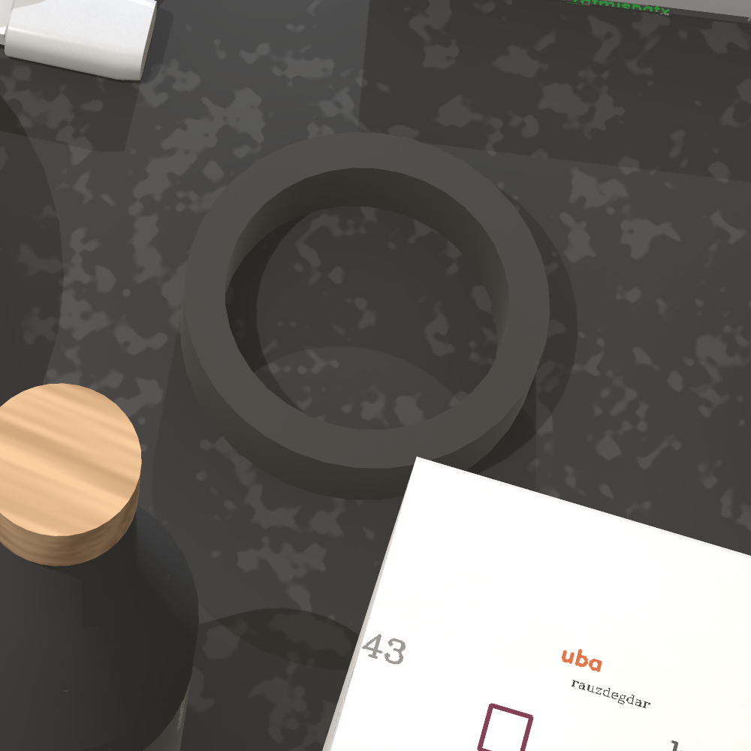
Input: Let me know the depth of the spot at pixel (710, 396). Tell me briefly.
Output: Approximately 82.5 centimetres.
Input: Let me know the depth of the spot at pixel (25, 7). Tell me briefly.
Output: Approximately 83.2 centimetres.
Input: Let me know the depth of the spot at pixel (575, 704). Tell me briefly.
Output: Approximately 47.1 centimetres.
